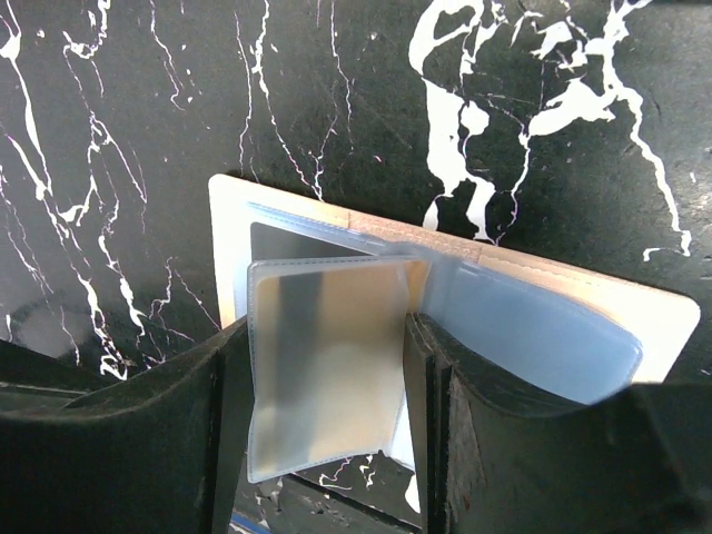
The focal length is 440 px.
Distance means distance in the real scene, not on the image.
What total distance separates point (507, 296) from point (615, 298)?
0.028 meters

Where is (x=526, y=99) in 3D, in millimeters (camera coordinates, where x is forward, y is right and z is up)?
(110, 43, 44)

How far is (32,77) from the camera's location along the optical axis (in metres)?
0.185

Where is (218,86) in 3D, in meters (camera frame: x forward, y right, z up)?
(0.148, -0.047, 0.063)

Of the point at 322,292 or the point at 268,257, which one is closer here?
the point at 322,292

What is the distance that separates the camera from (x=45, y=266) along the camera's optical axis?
0.822 ft

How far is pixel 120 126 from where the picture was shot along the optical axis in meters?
0.176

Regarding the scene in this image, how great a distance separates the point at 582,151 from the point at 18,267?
1.013 feet

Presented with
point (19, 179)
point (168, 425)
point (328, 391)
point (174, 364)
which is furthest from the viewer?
point (19, 179)

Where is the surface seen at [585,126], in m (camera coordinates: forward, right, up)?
(0.107, 0.057, 0.036)

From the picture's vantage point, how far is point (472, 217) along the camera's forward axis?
130 millimetres

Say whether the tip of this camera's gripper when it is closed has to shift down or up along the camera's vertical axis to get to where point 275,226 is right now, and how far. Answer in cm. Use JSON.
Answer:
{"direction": "up", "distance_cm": 3.3}

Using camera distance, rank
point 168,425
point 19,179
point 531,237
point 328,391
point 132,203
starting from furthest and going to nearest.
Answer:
point 19,179 → point 132,203 → point 328,391 → point 531,237 → point 168,425

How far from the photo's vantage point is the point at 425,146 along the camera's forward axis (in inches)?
4.98

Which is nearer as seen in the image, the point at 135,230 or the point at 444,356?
the point at 444,356

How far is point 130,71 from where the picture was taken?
161 millimetres

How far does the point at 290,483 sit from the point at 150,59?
0.707ft

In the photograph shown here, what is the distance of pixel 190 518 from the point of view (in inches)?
3.08

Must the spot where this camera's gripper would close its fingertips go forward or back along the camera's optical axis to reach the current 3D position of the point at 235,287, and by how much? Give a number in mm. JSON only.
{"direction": "forward", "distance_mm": 32}

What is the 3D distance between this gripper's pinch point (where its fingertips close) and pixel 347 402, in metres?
0.029

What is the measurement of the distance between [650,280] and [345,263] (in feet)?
0.279

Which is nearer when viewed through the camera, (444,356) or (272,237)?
(444,356)

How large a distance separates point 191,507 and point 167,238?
0.459 ft

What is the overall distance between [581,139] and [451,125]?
1.31 inches

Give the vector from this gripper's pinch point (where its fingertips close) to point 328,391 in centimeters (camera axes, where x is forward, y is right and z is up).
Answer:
(-0.2, -0.1, -2.4)

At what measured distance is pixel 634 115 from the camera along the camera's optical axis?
0.335 feet

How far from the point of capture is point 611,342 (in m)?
0.123
